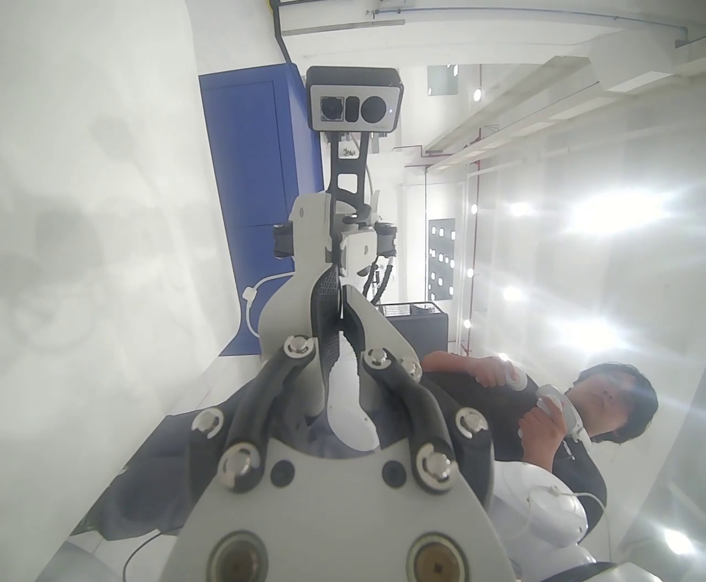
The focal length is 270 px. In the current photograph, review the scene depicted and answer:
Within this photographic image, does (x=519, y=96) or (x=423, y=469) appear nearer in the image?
(x=423, y=469)

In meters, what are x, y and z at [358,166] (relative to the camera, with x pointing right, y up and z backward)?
(0.014, 0.112, -0.236)

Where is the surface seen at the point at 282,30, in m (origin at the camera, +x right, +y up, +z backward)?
(-0.800, 3.419, -3.253)

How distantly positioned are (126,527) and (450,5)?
17.457ft

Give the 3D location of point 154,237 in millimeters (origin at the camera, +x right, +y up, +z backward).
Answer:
(-235, 67, -321)

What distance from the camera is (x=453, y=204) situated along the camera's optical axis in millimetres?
6632

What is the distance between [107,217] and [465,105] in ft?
23.512

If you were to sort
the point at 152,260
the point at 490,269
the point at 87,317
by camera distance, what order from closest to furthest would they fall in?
the point at 87,317, the point at 152,260, the point at 490,269

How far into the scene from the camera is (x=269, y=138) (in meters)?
0.533

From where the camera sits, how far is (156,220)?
12.85 inches

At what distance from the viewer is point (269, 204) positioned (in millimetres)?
567

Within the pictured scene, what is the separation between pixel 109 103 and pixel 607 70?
5.635 meters

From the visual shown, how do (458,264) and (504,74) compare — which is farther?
(458,264)

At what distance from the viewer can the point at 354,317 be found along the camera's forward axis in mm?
114

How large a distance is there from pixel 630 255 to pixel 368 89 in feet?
16.833

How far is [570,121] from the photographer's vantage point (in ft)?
13.271

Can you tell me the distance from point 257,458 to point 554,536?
0.452m

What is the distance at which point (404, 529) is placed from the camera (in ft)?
0.160

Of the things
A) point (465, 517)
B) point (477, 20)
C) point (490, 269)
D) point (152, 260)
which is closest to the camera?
point (465, 517)

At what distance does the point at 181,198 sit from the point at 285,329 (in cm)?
38.2

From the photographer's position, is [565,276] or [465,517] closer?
[465,517]

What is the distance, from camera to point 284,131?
53.3 cm

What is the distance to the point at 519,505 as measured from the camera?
12.88 inches
